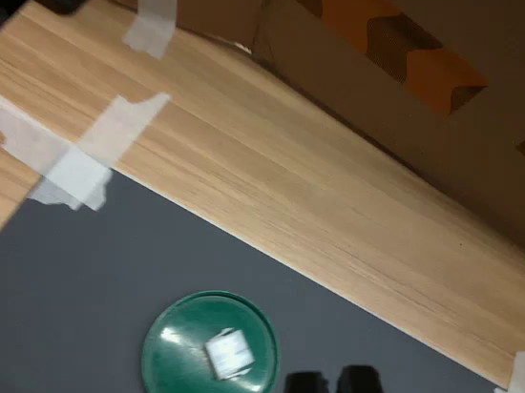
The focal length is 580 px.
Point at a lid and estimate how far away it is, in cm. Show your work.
Location: (172, 367)
Opposite edges: (141, 354), (278, 354)
Apparent size = 278 - 141 = 137 px
Actual size ≈ 9.1 cm
Depth = focal length × actual size / apparent size = 580 × 9.1 / 137 = 38.5 cm
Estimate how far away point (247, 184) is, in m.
0.453
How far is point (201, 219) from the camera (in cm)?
43.1
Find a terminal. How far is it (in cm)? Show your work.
Location: (228, 355)
Opposite edges: (220, 333), (238, 373)
Apparent size = √((238 - 220)² + (373 - 333)²) = 44 px
Actual size ≈ 2.9 cm
Depth = focal length × actual size / apparent size = 580 × 2.9 / 44 = 38.2 cm
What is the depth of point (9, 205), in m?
0.398
